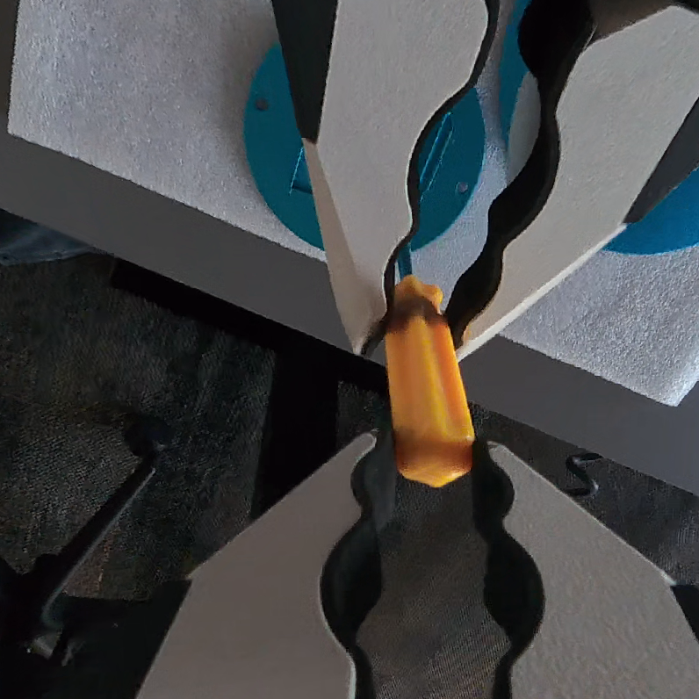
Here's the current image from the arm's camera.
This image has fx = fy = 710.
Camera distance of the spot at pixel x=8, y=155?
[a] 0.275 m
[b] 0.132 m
a
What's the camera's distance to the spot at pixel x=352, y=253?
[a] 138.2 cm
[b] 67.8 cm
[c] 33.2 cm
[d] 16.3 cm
d
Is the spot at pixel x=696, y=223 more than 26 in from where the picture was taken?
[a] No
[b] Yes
a
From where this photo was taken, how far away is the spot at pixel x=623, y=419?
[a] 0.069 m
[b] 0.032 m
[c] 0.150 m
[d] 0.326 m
d
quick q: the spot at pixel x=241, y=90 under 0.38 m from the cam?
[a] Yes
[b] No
a
